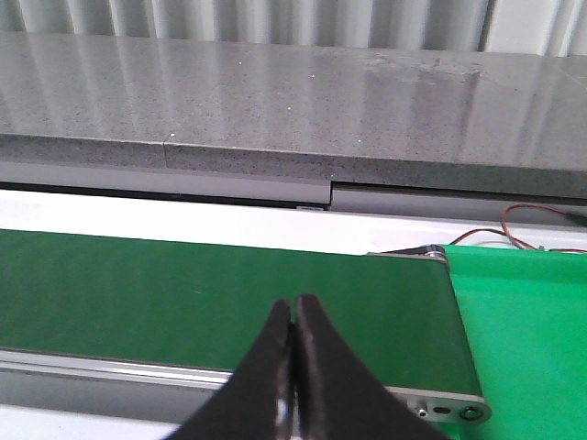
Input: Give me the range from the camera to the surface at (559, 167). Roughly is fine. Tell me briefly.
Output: Close to 568 mm.
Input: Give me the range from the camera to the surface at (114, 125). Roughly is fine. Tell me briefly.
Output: Close to 648 mm.
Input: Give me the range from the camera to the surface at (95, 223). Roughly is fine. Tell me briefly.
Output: Close to 608 mm.
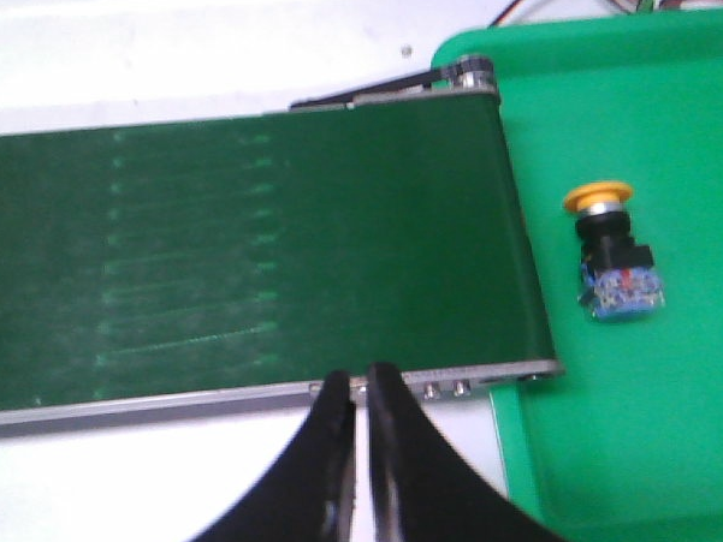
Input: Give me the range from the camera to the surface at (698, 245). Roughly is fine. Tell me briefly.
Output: Close to 360 mm.
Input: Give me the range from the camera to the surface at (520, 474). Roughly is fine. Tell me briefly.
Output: Close to 286 mm.
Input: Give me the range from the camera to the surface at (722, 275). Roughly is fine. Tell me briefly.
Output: Close to 352 mm.
